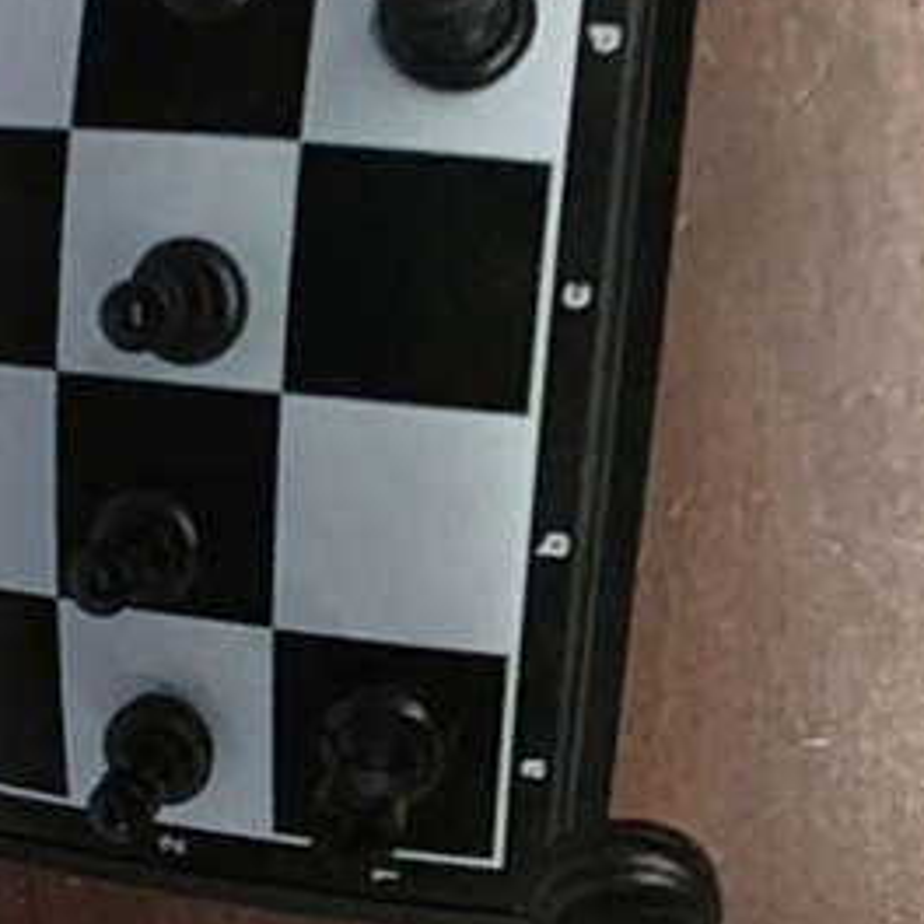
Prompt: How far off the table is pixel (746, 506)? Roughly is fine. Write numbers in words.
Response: Zero centimetres

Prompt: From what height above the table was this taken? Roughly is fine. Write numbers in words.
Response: Sixteen centimetres

